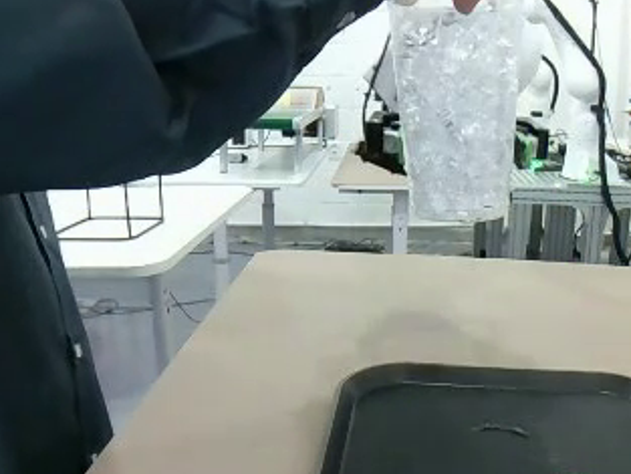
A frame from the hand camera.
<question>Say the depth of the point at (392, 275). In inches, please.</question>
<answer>33.1 in</answer>
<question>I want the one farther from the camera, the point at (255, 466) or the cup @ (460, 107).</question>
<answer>the cup @ (460, 107)</answer>
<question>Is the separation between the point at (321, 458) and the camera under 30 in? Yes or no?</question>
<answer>yes</answer>
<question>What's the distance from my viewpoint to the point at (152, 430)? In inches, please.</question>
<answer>19.8 in</answer>
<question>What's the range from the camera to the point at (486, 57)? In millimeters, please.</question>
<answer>626 mm</answer>
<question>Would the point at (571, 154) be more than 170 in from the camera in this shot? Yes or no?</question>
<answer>no</answer>
